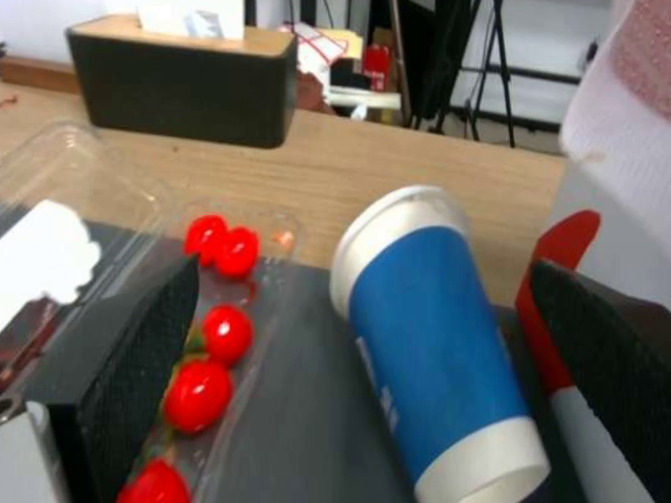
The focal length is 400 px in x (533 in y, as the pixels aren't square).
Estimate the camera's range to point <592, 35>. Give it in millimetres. Looks like 2302 millimetres.
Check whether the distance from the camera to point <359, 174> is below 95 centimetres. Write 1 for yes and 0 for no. 1
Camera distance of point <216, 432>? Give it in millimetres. I'd say 215 millimetres.
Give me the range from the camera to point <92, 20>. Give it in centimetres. It's 51 centimetres away.
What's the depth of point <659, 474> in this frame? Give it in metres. It's about 0.08 metres away.
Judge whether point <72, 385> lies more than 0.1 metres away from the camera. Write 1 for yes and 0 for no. 0
